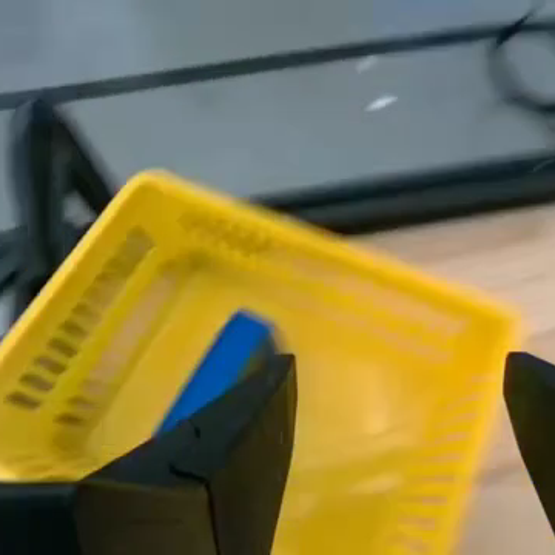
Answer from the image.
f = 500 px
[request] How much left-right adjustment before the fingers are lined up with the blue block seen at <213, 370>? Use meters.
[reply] 0.062 left
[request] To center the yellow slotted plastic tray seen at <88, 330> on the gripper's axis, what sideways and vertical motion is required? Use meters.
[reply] 0.114 left and 0.028 down
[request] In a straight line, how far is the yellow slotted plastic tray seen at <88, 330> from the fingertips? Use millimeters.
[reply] 142
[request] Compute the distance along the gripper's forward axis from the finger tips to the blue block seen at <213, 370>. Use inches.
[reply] 2.6
